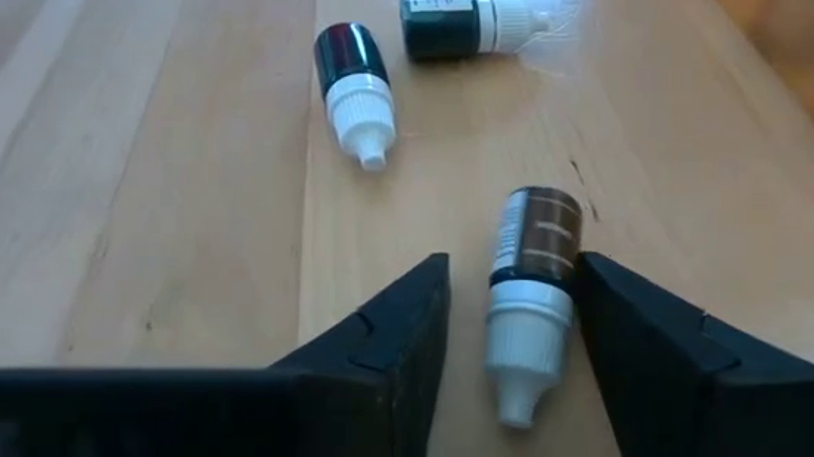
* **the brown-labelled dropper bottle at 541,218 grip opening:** 15 millimetres
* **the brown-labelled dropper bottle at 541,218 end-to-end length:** 46 millimetres
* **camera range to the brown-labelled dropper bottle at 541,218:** 95 millimetres
